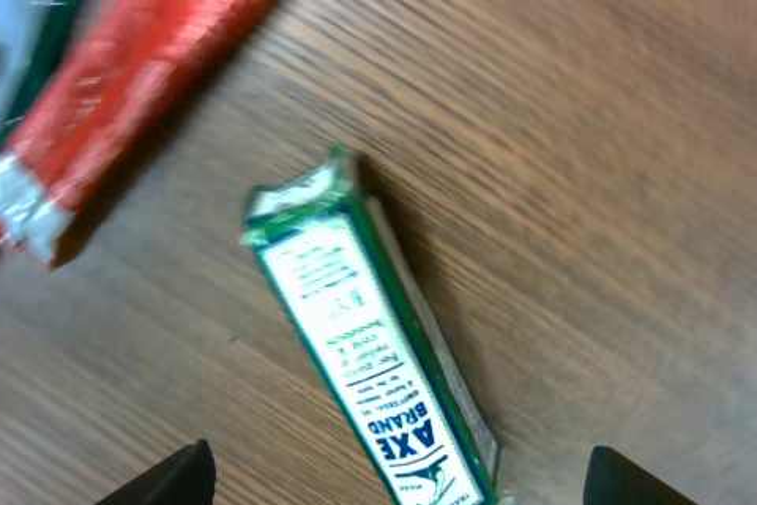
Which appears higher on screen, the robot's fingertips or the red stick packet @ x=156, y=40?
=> The red stick packet @ x=156, y=40.
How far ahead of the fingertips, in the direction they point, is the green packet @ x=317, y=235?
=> Around 3.5 centimetres.
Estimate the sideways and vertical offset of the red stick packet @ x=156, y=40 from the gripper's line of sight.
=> 6.2 centimetres to the left, then 7.4 centimetres up.
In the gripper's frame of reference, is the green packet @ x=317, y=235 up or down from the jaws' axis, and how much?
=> 3.4 centimetres up.
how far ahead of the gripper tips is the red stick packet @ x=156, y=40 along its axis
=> Around 7.2 centimetres.
